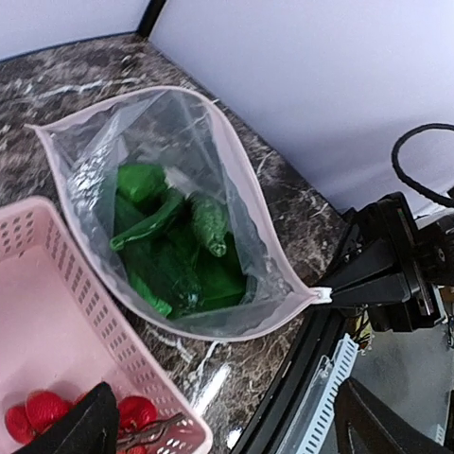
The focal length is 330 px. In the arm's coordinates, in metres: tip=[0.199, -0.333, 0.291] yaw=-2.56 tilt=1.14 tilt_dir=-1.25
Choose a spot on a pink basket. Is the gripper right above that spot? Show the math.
Pink basket: at (39, 284)
Where the gripper would land: (100, 420)
Gap right in the image ~ -0.092 m
Gap up in the image ~ 0.135 m
Image right, in the arm's axes = (cos(yaw), sin(yaw)) = (cos(-2.56), sin(-2.56)) = (-0.836, -0.549)
Image up, in the arm's axes = (-sin(yaw), cos(yaw)) = (0.549, -0.836)
Move = gap right * image right + gap up * image up = -0.092 * (-0.836, -0.549) + 0.135 * (0.549, -0.836) = (0.151, -0.062) m
Target = tip + move = (0.199, -0.333) + (0.151, -0.062) = (0.350, -0.395) m
Distance to move = sqrt(0.151**2 + (-0.062)**2) = 0.163 m
Lined up (within 0.02 m)? 0.163 >= 0.02, so no
